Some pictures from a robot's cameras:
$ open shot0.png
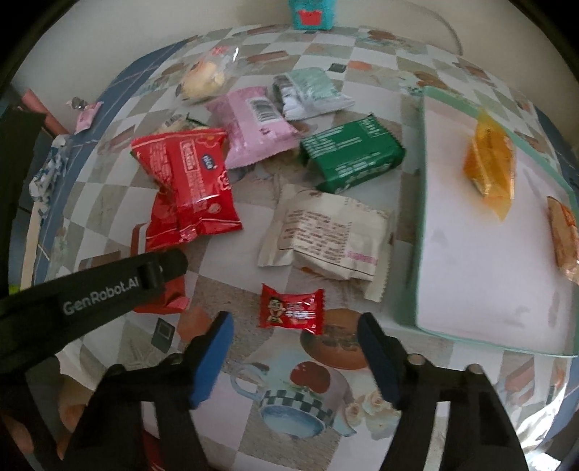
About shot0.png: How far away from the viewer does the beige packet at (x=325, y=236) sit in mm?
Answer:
135 millimetres
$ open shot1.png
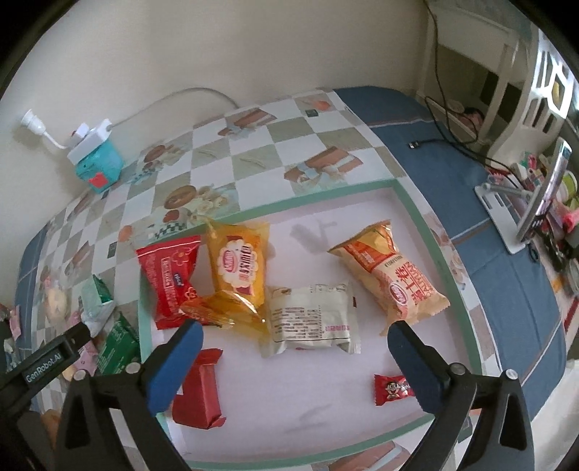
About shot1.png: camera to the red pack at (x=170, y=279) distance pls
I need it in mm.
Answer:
176 millimetres
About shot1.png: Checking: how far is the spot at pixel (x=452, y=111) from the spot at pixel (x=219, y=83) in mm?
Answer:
552 millimetres
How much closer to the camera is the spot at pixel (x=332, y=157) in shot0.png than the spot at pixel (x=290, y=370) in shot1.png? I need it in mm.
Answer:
35 millimetres
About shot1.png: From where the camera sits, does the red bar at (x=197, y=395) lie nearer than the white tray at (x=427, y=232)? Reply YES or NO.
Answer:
YES
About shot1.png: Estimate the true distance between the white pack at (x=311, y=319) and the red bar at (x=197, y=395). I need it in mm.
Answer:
117 millimetres
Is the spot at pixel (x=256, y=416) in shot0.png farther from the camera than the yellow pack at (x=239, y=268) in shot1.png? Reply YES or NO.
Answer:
NO
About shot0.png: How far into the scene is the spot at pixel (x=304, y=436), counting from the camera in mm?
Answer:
119 millimetres
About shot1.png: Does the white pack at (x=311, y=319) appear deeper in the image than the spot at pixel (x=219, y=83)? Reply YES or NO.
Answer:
NO
